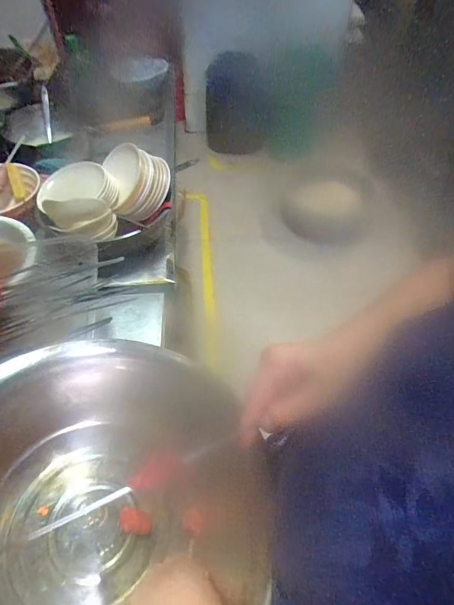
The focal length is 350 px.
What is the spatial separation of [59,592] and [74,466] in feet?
0.38

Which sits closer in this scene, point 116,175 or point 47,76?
point 116,175

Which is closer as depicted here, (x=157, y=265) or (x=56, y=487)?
(x=56, y=487)

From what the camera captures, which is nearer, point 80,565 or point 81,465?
point 80,565

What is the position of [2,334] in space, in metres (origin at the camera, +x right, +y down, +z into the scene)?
(-0.308, 0.044, 0.477)

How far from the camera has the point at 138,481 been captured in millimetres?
422

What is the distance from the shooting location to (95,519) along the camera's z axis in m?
0.39

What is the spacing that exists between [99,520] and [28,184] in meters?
0.70

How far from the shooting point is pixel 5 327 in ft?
1.57

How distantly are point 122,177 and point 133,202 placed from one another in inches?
2.11

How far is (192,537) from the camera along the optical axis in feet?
1.33

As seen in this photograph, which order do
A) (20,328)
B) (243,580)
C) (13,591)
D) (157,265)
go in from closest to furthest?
1. (13,591)
2. (243,580)
3. (20,328)
4. (157,265)

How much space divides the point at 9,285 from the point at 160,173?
0.38 metres

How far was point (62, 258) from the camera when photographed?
20.90 inches

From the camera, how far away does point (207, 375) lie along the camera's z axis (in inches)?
15.63

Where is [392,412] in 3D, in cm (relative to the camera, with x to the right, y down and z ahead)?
(13.4, 8.9, 28.1)

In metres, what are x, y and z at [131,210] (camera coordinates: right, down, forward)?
(-0.208, -0.199, 0.752)

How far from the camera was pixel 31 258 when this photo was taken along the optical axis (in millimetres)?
536

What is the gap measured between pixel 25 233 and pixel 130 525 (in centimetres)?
53.2

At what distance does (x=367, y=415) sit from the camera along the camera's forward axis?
0.29 meters

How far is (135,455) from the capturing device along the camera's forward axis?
1.416 feet

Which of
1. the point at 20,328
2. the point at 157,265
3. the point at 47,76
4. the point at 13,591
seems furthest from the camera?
the point at 47,76

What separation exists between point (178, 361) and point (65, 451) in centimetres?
17.7
